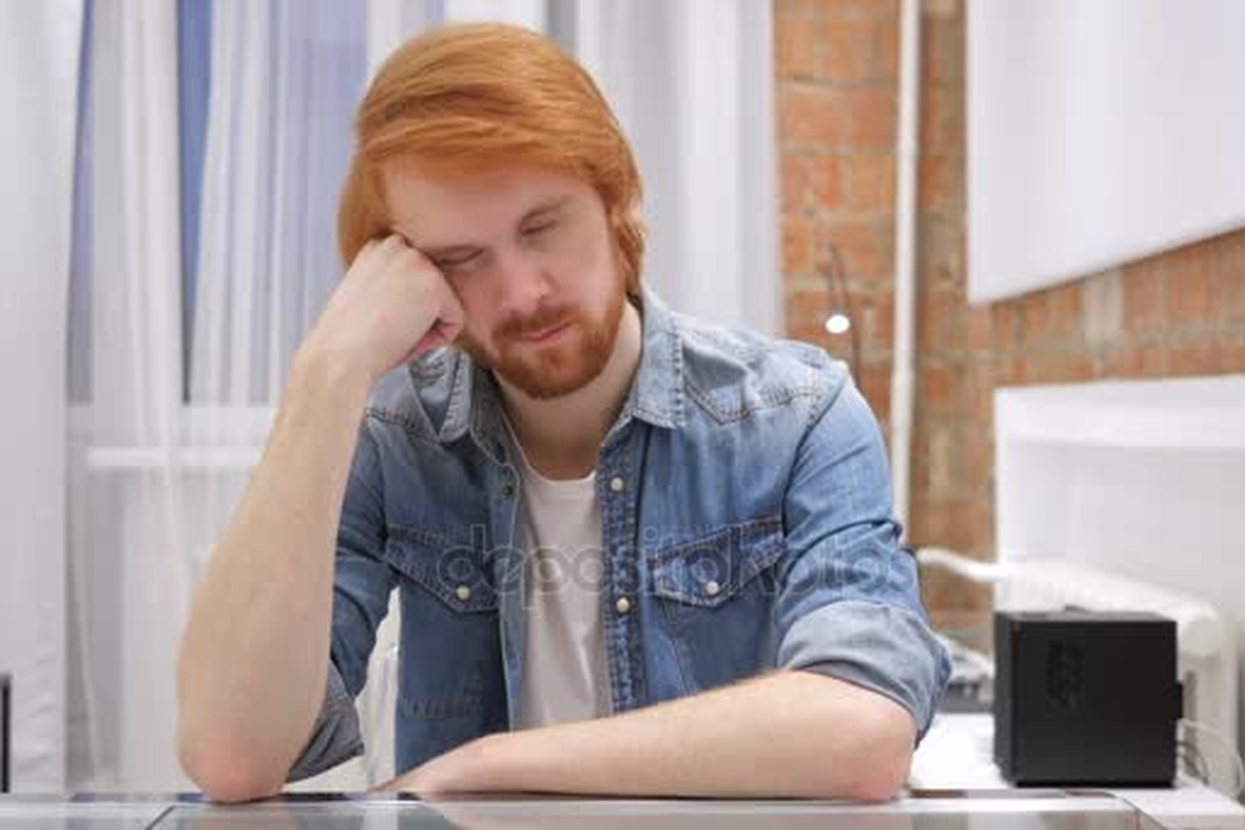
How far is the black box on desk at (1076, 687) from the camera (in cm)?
174.6
